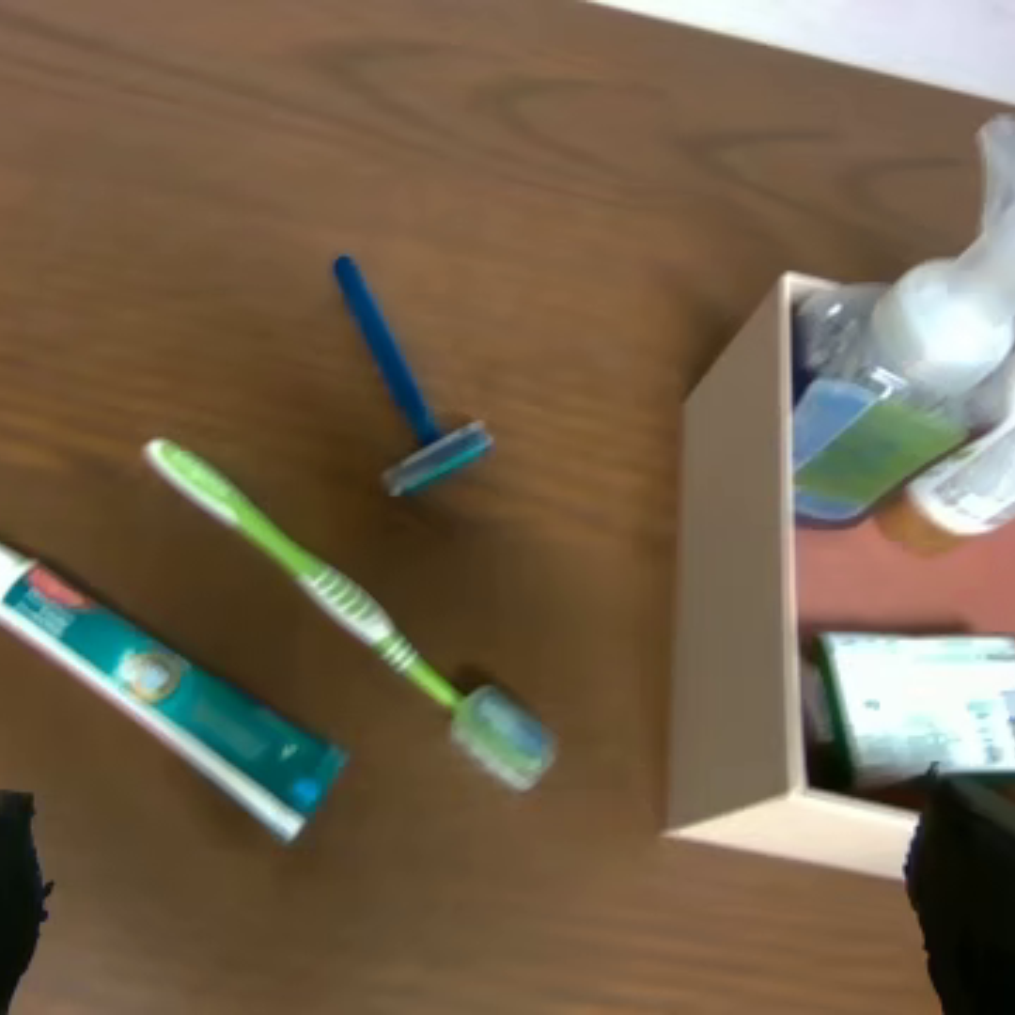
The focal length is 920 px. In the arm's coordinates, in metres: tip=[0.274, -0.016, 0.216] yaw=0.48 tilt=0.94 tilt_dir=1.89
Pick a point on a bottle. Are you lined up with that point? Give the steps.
Bottle: at (906, 342)
Where the gripper would land if lowered straight down: (295, 925)
Error right in the image ~ 0.171 m
Error up in the image ~ 0.170 m
Image right, in the arm's axes = (cos(yaw), sin(yaw)) = (cos(0.48), sin(0.48)) = (0.887, 0.462)
Image up, in the arm's axes = (-sin(yaw), cos(yaw)) = (-0.462, 0.887)
Move = error right * image right + error up * image up = 0.171 * (0.887, 0.462) + 0.170 * (-0.462, 0.887) = (0.073, 0.230) m
Goal = tip + move = (0.274, -0.016) + (0.073, 0.230) = (0.347, 0.214) m
Distance to move = sqrt(0.073**2 + 0.230**2) = 0.241 m
Lined up (within 0.02 m)? 0.241 >= 0.02, so no
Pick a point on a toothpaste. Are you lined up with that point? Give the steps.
Toothpaste: at (255, 751)
Where the gripper would land if lowered straight down: (295, 925)
Error right in the image ~ -0.018 m
Error up in the image ~ 0.051 m
Image right, in the arm's axes = (cos(yaw), sin(yaw)) = (cos(0.48), sin(0.48)) = (0.887, 0.462)
Image up, in the arm's axes = (-sin(yaw), cos(yaw)) = (-0.462, 0.887)
Move = error right * image right + error up * image up = -0.018 * (0.887, 0.462) + 0.051 * (-0.462, 0.887) = (-0.040, 0.037) m
Goal = tip + move = (0.274, -0.016) + (-0.040, 0.037) = (0.234, 0.021) m
Distance to move = sqrt((-0.040)**2 + 0.037**2) = 0.054 m
Lined up (within 0.02 m)? 0.054 >= 0.02, so no
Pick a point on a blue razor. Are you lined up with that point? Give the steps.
Blue razor: at (455, 449)
Where the gripper would land if lowered straight down: (295, 925)
Error right in the image ~ 0.046 m
Error up in the image ~ 0.173 m
Image right, in the arm's axes = (cos(yaw), sin(yaw)) = (cos(0.48), sin(0.48)) = (0.887, 0.462)
Image up, in the arm's axes = (-sin(yaw), cos(yaw)) = (-0.462, 0.887)
Move = error right * image right + error up * image up = 0.046 * (0.887, 0.462) + 0.173 * (-0.462, 0.887) = (-0.039, 0.175) m
Goal = tip + move = (0.274, -0.016) + (-0.039, 0.175) = (0.235, 0.159) m
Distance to move = sqrt((-0.039)**2 + 0.175**2) = 0.179 m
Lined up (within 0.02 m)? 0.179 >= 0.02, so no
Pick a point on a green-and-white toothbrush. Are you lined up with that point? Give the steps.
Green-and-white toothbrush: at (497, 731)
Where the gripper would land if lowered straight down: (295, 925)
Error right in the image ~ 0.061 m
Error up in the image ~ 0.061 m
Image right, in the arm's axes = (cos(yaw), sin(yaw)) = (cos(0.48), sin(0.48)) = (0.887, 0.462)
Image up, in the arm's axes = (-sin(yaw), cos(yaw)) = (-0.462, 0.887)
Move = error right * image right + error up * image up = 0.061 * (0.887, 0.462) + 0.061 * (-0.462, 0.887) = (0.026, 0.082) m
Goal = tip + move = (0.274, -0.016) + (0.026, 0.082) = (0.300, 0.066) m
Distance to move = sqrt(0.026**2 + 0.082**2) = 0.086 m
Lined up (within 0.02 m)? 0.086 >= 0.02, so no
